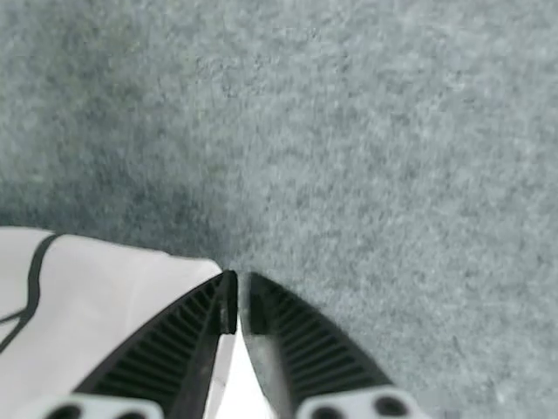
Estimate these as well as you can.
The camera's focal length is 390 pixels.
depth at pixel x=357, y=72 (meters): 0.161
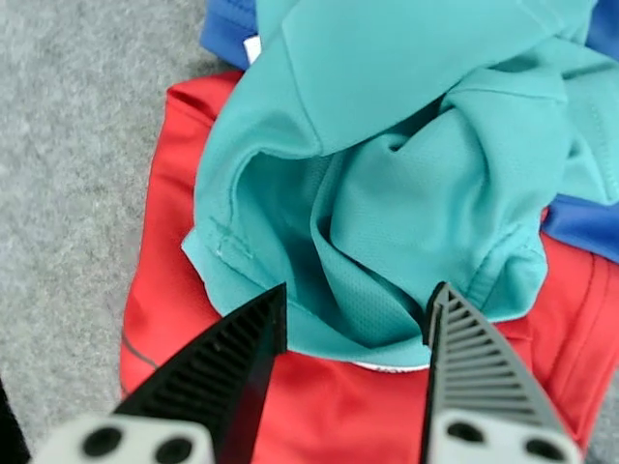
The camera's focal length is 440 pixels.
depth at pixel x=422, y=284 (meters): 0.147
